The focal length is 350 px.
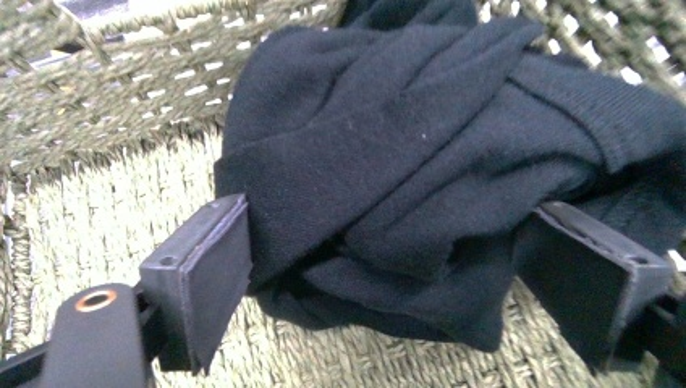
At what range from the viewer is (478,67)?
0.08m

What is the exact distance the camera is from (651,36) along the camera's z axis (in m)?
0.10

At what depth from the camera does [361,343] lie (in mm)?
152

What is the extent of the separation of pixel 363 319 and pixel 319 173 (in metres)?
0.06

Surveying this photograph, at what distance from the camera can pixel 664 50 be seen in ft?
0.31

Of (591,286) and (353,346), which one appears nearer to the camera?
(591,286)

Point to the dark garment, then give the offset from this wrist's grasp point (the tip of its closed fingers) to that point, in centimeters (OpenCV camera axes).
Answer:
[421, 162], offset (0.8, -1.5, -3.2)

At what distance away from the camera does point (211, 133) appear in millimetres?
187

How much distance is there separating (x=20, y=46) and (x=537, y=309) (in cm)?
22.6

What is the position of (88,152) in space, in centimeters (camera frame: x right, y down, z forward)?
(-13.5, -2.2, 18.4)

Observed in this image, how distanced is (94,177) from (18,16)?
0.283 feet

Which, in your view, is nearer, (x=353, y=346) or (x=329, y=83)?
(x=329, y=83)

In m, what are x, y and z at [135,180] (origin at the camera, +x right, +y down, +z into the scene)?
(-0.108, -0.007, 0.181)

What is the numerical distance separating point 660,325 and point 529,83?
5.5cm

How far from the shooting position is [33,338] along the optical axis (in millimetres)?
157

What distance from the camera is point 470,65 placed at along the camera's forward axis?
83mm

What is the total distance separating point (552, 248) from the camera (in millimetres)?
76
